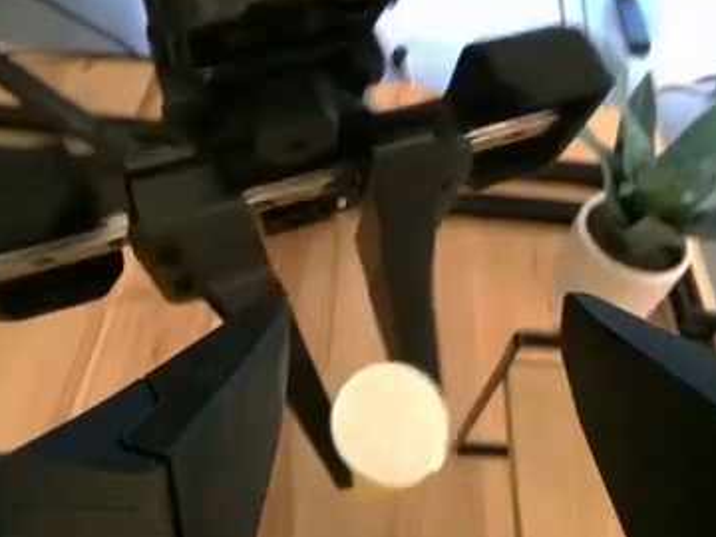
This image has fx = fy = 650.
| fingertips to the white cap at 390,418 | 0.04 meters |
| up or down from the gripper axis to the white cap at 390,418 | down |
